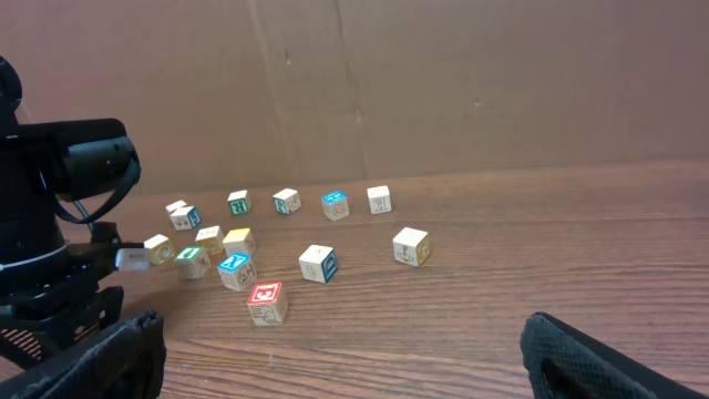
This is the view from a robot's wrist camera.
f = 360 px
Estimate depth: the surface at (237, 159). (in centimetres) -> 71 cm
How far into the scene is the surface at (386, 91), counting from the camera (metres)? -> 0.58 m
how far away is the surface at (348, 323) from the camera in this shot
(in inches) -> 14 in
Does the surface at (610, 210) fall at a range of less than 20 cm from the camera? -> No
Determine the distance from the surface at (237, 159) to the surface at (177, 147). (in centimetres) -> 14 cm
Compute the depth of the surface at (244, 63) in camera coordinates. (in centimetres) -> 62 cm
